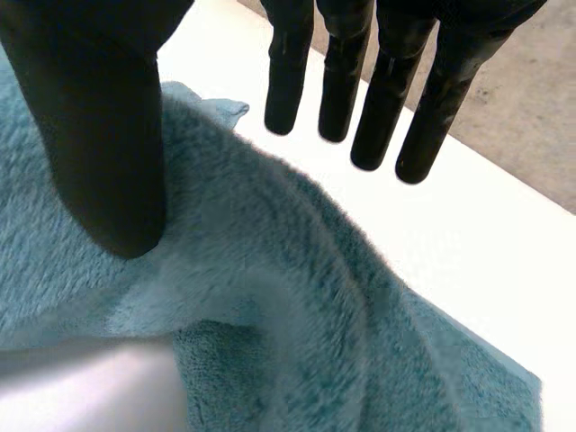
Euclidean distance the surface at (434, 206) to the surface at (535, 229) (centimetres): 16
sensor-to-surface at (434, 206) distance (centimetres): 42
farthest of the surface at (526, 85) and the surface at (488, 244): surface at (526, 85)
the surface at (535, 229) depth from viewpoint (centimetres): 46
the surface at (508, 151) depth value (centimetres): 54
estimated depth of the surface at (457, 175) (centimetres): 49
range to the surface at (563, 211) (centimetres): 51
